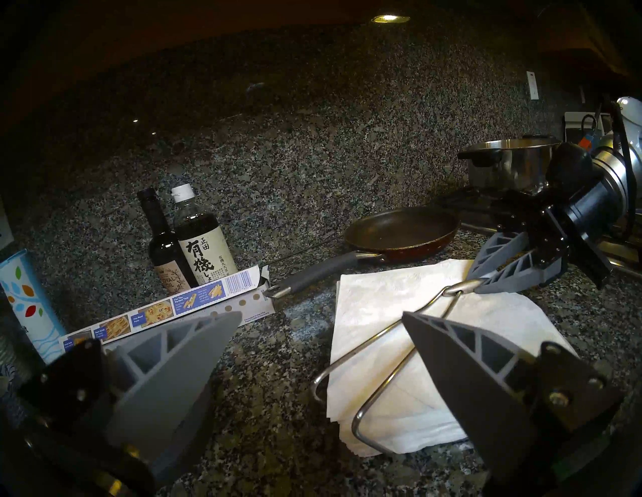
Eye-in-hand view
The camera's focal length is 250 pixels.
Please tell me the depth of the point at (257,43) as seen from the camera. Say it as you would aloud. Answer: Forty centimetres
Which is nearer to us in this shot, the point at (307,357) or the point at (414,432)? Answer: The point at (414,432)
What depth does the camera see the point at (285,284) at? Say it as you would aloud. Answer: Twenty-eight centimetres
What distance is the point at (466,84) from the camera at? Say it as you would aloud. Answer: Sixty centimetres
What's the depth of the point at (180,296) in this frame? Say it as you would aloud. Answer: Thirty-one centimetres
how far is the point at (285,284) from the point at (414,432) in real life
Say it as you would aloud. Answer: Nineteen centimetres
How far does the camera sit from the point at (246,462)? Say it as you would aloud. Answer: Seventeen centimetres
